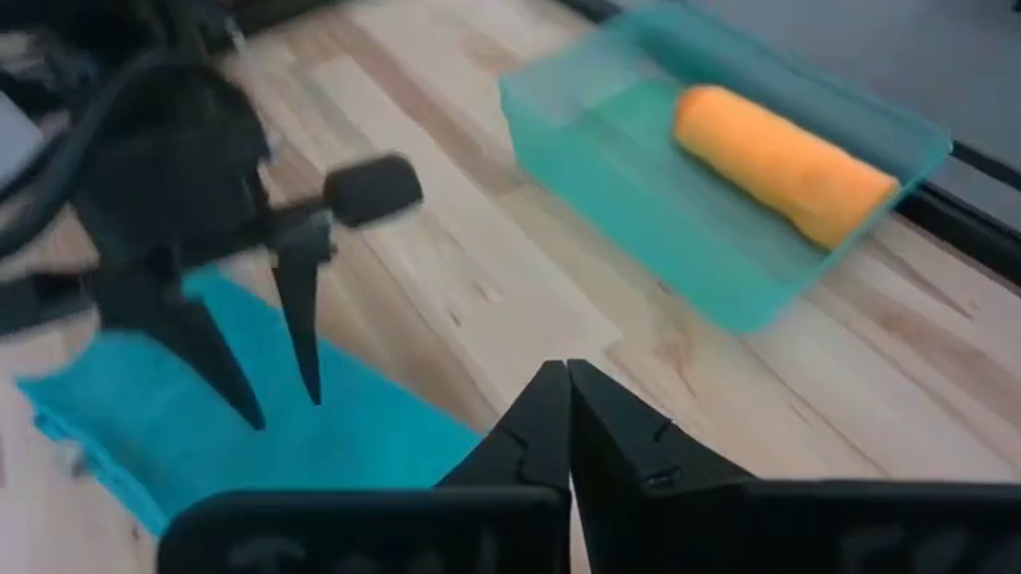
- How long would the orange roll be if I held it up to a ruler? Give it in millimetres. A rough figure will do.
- approximately 157 mm
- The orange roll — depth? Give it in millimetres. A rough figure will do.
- approximately 352 mm
